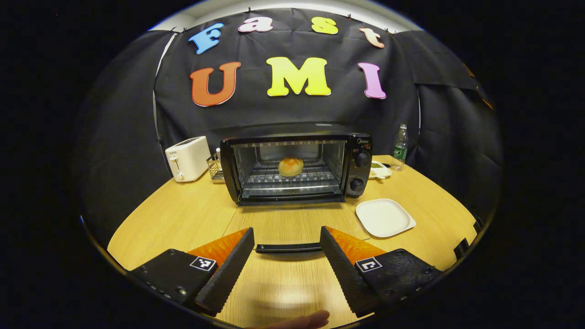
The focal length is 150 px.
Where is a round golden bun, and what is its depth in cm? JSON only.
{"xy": [291, 165], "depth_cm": 38.2}
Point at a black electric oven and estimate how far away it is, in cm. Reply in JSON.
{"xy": [332, 149], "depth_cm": 38.1}
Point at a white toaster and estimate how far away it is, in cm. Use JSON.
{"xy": [188, 153], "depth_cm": 44.5}
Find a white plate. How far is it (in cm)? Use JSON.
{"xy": [385, 218], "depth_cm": 26.7}
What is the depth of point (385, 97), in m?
0.642
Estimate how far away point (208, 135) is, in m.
0.698
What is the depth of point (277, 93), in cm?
64.8
